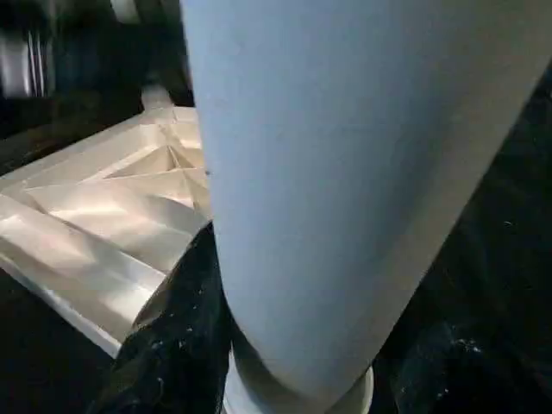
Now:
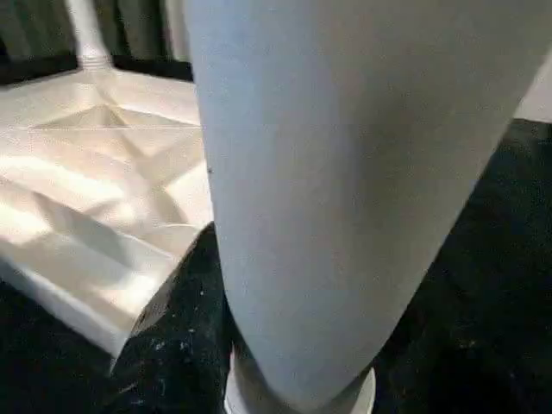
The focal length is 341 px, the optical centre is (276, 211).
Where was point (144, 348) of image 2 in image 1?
on the gripper
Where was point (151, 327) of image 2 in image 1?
on the gripper
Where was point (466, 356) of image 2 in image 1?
on the gripper
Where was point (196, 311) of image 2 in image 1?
on the gripper
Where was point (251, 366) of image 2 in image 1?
on the gripper
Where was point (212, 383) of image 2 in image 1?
on the gripper
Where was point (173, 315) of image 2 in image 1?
on the gripper
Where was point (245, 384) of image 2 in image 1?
on the gripper
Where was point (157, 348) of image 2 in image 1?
on the gripper
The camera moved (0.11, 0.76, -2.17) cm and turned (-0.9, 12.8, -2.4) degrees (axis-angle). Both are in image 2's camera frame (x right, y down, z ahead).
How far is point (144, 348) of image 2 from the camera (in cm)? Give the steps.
Match in image 1: it moves with the camera, so can't triangulate
Estimated depth ≈ 5.7 cm
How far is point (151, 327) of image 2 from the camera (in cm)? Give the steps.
Match in image 1: it moves with the camera, so can't triangulate
Estimated depth ≈ 6.1 cm
